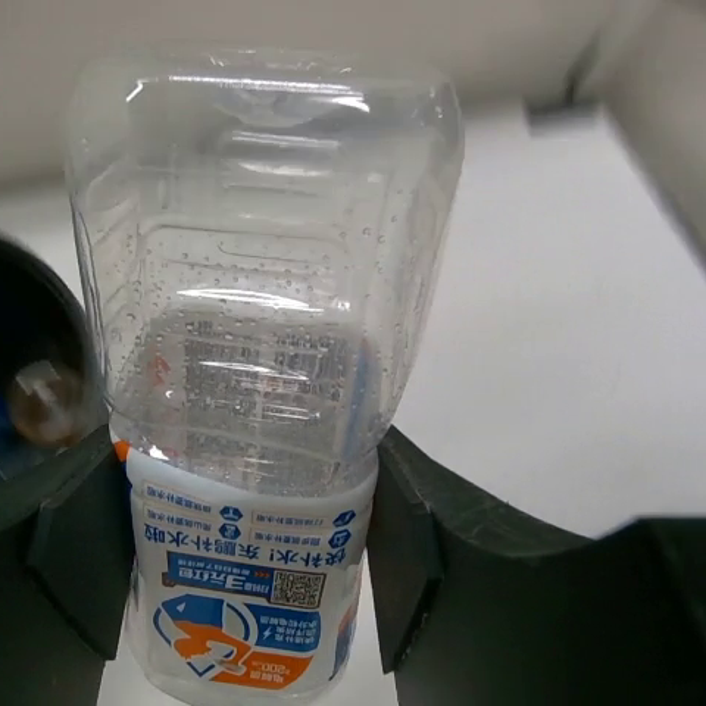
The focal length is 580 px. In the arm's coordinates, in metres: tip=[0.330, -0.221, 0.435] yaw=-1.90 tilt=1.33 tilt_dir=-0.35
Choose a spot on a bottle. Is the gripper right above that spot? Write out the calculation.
Bottle: pixel (283, 396)
Going straight down, the gripper lands at: (253, 423)
Gap right in the image ≈ 0.005 m
Gap up in the image ≈ -0.002 m
Image right, in the arm's axes = (cos(yaw), sin(yaw)) = (cos(-1.90), sin(-1.90)) = (-0.323, -0.946)
Image up, in the arm's axes = (-sin(yaw), cos(yaw)) = (0.946, -0.323)
Move = gap right · image right + gap up · image up = 0.005 · (-0.323, -0.946) + (-0.002) · (0.946, -0.323) = (-0.004, -0.004) m
New position = tip + move = (0.330, -0.221) + (-0.004, -0.004) = (0.326, -0.225) m
Length of the move = √((-0.004)² + (-0.004)²) = 0.006 m
Lined up (within 0.02 m)? 0.006 < 0.02, so yes
